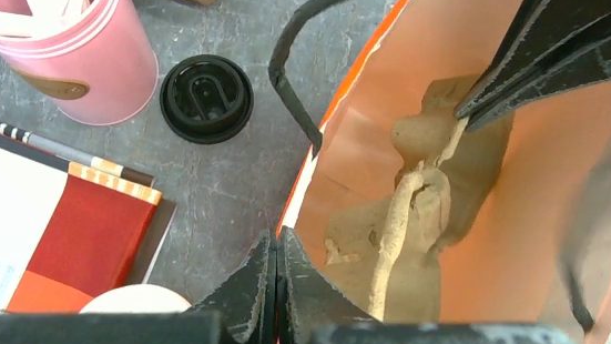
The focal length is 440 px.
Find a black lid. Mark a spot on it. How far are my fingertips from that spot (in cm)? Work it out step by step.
Where the fingertips would meet: pixel (277, 238), depth: about 14.9 cm
Black lid: pixel (205, 92), depth: about 40.6 cm
Ahead = object depth - fingertip depth = 40.6 - 14.9 = 25.7 cm
Right of the fingertips: about -7.0 cm
Down from the fingertips: about -10.3 cm
Total distance = sqrt(ahead^2 + right^2 + down^2) = sqrt(25.7^2 + (-7.0)^2 + (-10.3)^2) = 28.6 cm
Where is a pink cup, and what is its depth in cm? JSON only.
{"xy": [94, 68], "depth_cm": 31.7}
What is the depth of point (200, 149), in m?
0.413
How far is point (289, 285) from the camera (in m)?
0.096
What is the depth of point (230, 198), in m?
0.406
